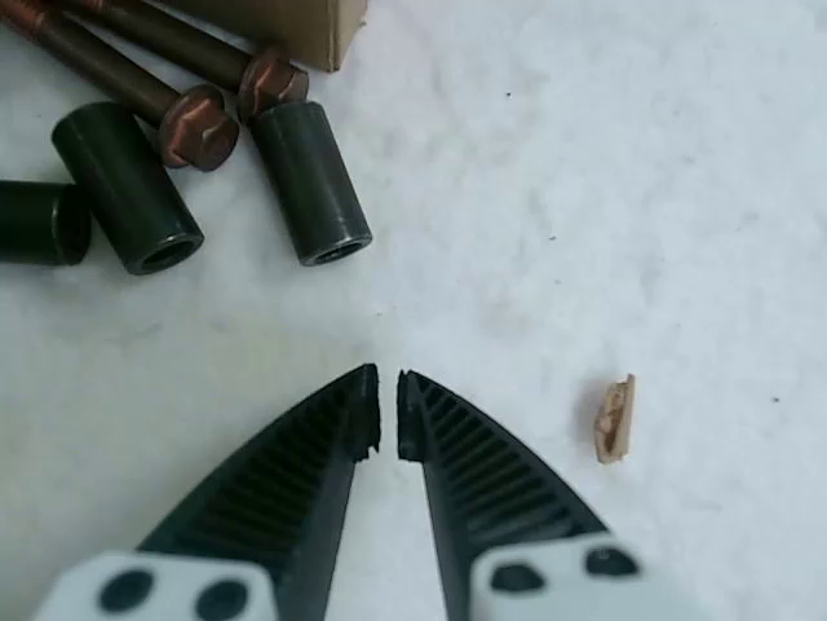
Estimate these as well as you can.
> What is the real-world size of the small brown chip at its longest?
0.8 in.
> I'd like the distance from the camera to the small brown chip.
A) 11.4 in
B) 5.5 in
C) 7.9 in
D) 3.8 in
B) 5.5 in
